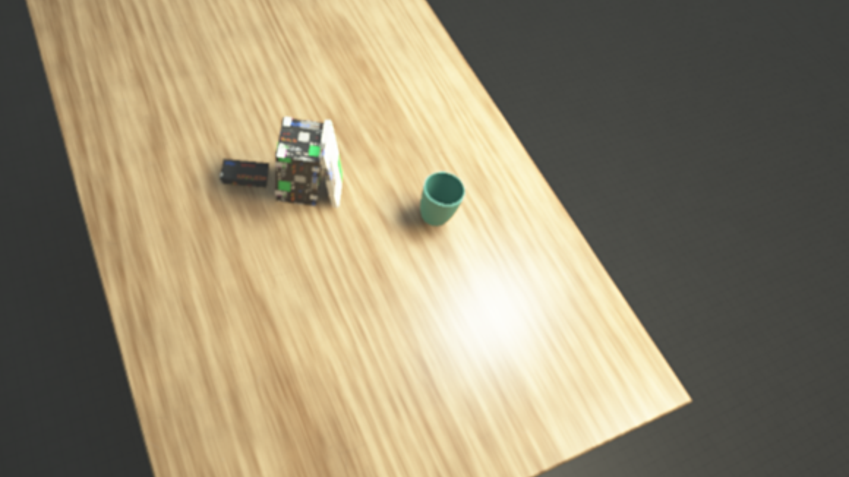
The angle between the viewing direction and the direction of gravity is 34°.
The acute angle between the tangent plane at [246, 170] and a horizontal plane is 0°.
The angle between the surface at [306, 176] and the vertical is 0°.
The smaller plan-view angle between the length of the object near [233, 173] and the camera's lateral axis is 1°.
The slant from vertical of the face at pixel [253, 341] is 90°.
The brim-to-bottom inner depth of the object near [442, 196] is 2 inches.
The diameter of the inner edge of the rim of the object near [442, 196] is 2 inches.
